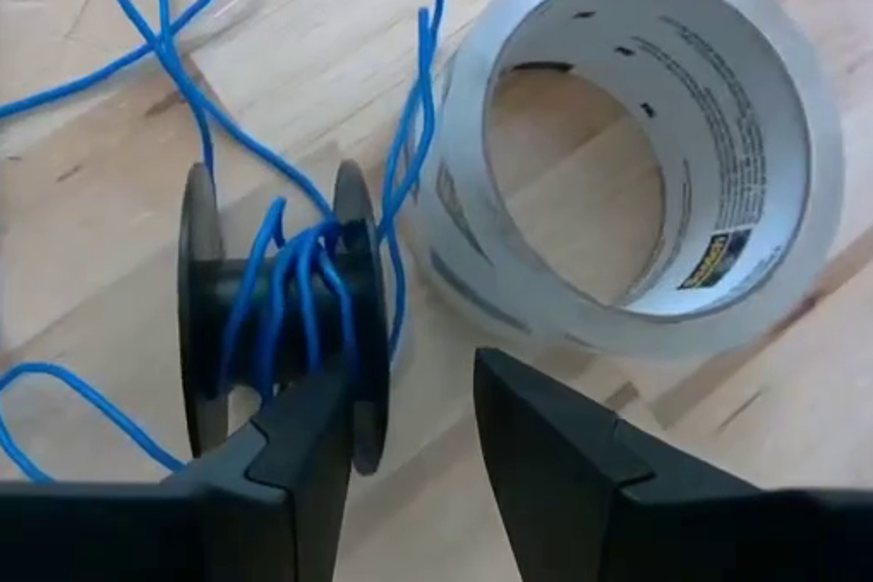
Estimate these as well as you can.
Measured at the fingertips, my distance to the tape roll at pixel (644, 155) is 11.8 centimetres.
From the fingertips, the distance to the small black spool at pixel (275, 332) comes to 2.7 centimetres.
